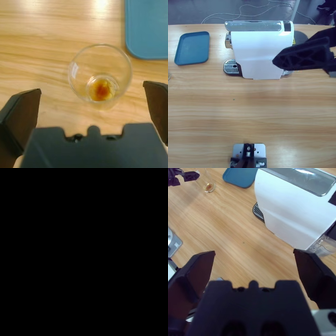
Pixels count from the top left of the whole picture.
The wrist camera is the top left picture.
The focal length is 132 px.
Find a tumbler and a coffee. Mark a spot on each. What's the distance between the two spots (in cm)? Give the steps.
Tumbler: at (100, 76), depth ≈ 23.7 cm
Coffee: at (101, 88), depth ≈ 23.2 cm
Difference in the image plane ≈ 2.1 cm
Depth difference = 23.7 - 23.2 = 0.5 cm
Distance = √(difference in the image plane² + depth difference²) = √(2.1² + 0.5²) = 2.2 cm
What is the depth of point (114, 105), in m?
0.224
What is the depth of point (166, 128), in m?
0.084
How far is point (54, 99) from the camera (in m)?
0.241
